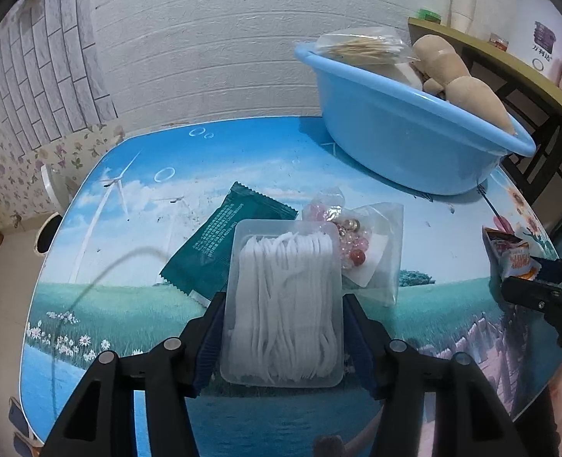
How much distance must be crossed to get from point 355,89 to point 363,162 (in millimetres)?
73

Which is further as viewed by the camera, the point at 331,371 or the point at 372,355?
the point at 331,371

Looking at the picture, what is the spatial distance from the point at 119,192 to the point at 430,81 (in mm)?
300

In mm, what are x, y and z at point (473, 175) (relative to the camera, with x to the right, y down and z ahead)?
(160, -46, 147)

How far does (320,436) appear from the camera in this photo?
3.17 inches

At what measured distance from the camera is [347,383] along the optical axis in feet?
0.322

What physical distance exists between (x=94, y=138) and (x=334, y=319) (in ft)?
3.038

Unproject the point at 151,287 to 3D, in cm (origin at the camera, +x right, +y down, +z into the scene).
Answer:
(-8.2, 3.6, 13.1)

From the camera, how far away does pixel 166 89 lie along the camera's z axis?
0.548 m

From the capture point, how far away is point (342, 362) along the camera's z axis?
93mm

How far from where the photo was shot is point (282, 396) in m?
0.095

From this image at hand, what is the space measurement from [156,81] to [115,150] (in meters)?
0.446

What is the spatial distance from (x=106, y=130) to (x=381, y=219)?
0.864 meters

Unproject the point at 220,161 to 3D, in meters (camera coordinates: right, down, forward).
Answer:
(-0.056, -0.063, 0.212)

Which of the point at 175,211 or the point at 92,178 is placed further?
the point at 92,178

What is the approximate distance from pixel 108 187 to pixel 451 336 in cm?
31.9

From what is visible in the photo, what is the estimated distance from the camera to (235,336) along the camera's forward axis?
95 mm

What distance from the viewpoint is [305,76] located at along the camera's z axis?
57.3cm

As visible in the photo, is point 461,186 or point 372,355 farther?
point 461,186

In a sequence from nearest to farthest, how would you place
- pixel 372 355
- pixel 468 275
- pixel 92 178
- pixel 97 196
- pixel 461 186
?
1. pixel 372 355
2. pixel 468 275
3. pixel 461 186
4. pixel 97 196
5. pixel 92 178

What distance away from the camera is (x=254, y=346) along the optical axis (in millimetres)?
94

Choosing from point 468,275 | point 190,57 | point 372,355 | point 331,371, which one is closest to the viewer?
point 372,355

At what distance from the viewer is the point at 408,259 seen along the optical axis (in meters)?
0.145
